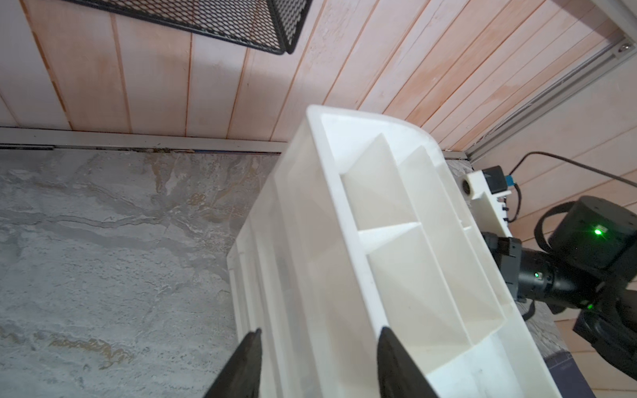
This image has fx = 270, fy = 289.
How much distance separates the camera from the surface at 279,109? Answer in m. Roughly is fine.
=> 0.43 metres.
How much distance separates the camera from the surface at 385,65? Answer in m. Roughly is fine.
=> 0.41 metres.
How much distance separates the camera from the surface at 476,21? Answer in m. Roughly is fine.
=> 0.39 metres.
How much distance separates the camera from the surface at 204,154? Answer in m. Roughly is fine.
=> 0.39 metres.
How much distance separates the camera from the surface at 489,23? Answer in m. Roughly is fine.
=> 0.40 metres.
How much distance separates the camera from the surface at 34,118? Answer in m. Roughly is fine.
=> 0.32 metres.
